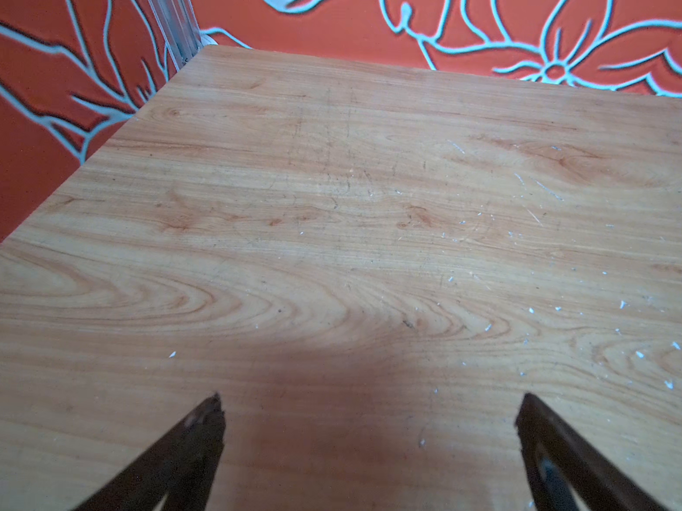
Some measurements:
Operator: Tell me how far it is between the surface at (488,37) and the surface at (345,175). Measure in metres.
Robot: 0.28m
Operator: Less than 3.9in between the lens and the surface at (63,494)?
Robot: No
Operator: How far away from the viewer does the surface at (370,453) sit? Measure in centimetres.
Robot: 15cm
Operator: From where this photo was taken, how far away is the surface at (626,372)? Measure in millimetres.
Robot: 160mm
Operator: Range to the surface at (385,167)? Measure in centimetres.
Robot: 26cm
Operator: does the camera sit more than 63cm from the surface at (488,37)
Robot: No
